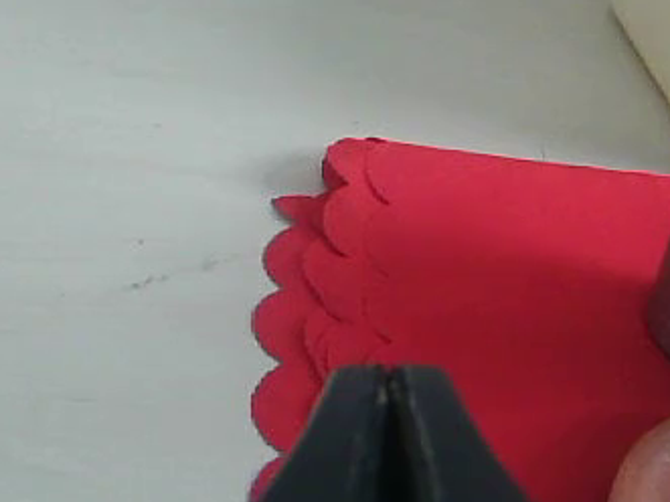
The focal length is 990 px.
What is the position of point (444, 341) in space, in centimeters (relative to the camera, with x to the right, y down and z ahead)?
(3.9, 3.2, 36.0)

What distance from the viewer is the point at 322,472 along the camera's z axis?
3.60 inches

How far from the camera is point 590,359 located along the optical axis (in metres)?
0.368

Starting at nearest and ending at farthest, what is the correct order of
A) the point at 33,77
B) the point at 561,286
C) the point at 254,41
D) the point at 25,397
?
the point at 25,397
the point at 561,286
the point at 33,77
the point at 254,41

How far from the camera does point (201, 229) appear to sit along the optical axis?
38.9 cm

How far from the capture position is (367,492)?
8.9 cm

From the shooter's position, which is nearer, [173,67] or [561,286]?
[561,286]

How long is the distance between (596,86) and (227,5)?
20.7 cm

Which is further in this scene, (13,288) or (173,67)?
(173,67)

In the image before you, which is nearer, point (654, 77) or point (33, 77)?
point (33, 77)

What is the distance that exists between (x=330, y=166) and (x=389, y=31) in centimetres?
15.1

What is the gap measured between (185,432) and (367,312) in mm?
82

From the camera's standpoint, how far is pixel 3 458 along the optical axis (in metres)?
0.299

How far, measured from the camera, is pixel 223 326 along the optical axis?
13.85 inches

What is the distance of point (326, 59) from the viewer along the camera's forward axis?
1.664 ft

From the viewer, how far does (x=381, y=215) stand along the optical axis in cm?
40.8

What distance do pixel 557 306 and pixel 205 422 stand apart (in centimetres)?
14.7

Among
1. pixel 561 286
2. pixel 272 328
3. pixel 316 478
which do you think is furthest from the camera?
pixel 561 286

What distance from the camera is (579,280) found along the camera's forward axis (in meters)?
0.401

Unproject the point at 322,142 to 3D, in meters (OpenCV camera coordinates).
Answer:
(-0.006, -0.049, 0.449)

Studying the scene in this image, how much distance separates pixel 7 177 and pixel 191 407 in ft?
0.436

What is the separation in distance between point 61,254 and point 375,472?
0.959 ft

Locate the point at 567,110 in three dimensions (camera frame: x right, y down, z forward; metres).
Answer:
(0.122, -0.073, 0.512)
